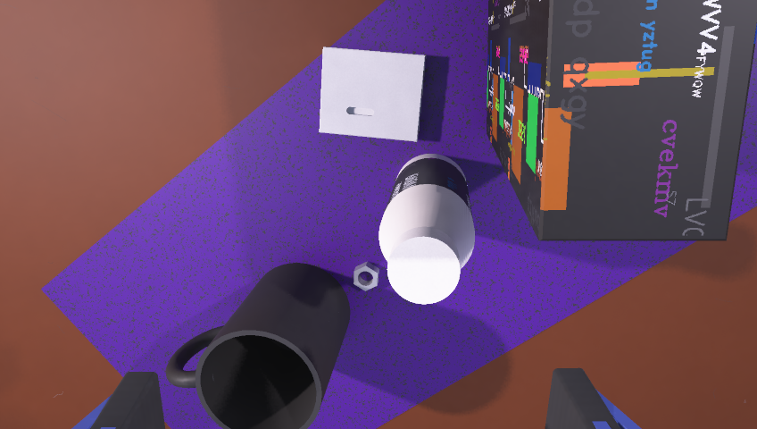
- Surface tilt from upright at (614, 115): 90°
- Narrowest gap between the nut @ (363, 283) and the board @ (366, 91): 0.087 metres
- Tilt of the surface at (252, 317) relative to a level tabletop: 90°
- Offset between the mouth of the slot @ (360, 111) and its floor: 0.004 metres
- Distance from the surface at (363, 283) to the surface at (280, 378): 0.083 metres
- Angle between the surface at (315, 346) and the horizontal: 90°
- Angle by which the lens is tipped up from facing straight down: 18°
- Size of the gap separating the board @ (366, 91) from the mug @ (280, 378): 0.094 metres
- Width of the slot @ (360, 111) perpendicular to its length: 0.004 metres
